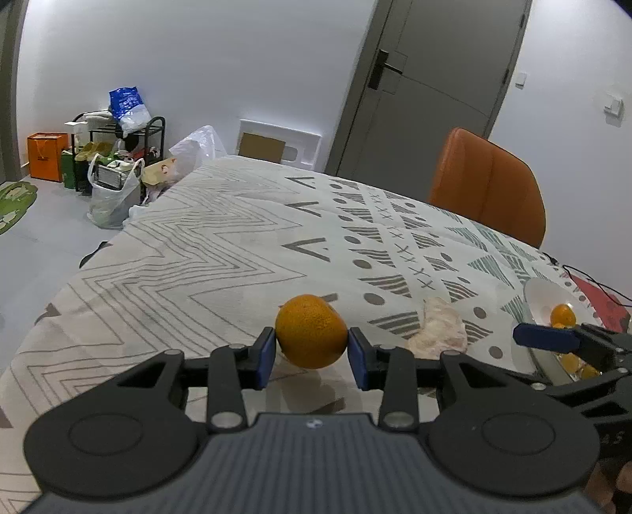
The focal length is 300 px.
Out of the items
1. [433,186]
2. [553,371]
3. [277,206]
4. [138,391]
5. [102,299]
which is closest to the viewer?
[138,391]

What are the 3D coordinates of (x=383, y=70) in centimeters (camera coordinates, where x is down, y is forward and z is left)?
(-102.7, 128.6, -37.2)

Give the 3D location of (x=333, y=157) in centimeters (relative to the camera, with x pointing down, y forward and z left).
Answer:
(-60.0, 158.4, -11.2)

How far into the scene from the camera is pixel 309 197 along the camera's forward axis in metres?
0.366

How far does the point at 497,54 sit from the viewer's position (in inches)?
44.68

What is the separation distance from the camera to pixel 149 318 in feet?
0.541

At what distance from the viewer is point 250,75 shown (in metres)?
1.316

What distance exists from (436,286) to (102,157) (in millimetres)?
1677

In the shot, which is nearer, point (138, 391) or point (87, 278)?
point (138, 391)

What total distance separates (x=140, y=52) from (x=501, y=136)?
217.0 cm

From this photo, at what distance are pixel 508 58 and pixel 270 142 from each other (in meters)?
1.560

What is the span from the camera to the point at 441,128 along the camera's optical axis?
4.760ft

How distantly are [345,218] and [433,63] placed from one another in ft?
4.924

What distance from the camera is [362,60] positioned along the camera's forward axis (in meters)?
1.260

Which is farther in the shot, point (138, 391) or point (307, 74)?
point (307, 74)

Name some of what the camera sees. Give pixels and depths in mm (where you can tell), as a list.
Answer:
- black cable (601,287)
- orange chair (488,184): 716 mm
- shoe rack (118,132): 1286 mm

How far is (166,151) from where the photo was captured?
1524mm

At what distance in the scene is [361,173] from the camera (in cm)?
163.3
